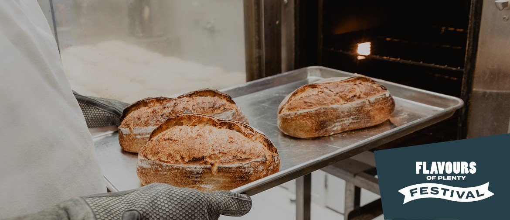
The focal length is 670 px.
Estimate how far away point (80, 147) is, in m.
0.876
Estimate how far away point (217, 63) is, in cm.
147.7
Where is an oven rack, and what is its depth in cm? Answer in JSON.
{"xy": [408, 45], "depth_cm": 163.1}
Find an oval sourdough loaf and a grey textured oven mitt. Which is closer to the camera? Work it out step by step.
Oval sourdough loaf: at (206, 154), depth ≈ 105.6 cm
Grey textured oven mitt: at (100, 110), depth ≈ 125.8 cm
Comparison: 105.6 < 125.8
Closer to the camera: oval sourdough loaf
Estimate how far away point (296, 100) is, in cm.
127.1
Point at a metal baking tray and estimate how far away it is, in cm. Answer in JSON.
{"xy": [293, 148], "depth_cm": 120.0}
